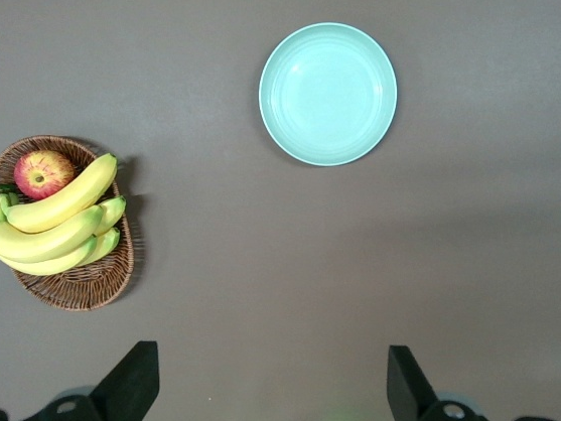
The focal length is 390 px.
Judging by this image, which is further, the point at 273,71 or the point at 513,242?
the point at 513,242

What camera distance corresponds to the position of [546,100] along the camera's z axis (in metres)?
0.569

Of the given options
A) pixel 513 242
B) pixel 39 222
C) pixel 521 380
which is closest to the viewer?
pixel 39 222

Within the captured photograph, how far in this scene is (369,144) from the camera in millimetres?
578

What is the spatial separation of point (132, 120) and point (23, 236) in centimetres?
22.5

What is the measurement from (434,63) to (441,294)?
1.195 ft

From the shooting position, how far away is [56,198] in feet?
1.806

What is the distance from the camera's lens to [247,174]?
0.614m

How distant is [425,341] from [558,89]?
0.448m

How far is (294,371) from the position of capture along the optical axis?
2.208 feet

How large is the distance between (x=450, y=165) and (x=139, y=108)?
19.10 inches

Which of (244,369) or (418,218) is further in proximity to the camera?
(244,369)

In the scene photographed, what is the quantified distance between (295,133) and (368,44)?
161 millimetres

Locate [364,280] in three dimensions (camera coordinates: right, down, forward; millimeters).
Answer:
(138, 115, 635)

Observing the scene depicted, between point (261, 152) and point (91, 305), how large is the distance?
369mm

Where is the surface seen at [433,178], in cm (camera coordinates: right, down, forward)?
(23.9, -4.9, 59.9)

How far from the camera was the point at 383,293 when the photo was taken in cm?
63.7

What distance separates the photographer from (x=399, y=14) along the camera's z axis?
56.0cm

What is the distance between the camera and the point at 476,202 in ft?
1.976

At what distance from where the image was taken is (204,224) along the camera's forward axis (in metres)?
0.632

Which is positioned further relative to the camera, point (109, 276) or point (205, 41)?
point (109, 276)

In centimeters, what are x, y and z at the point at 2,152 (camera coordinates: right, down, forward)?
(-43.3, -9.0, 62.7)

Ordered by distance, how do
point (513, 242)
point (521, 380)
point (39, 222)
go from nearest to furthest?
point (39, 222), point (513, 242), point (521, 380)
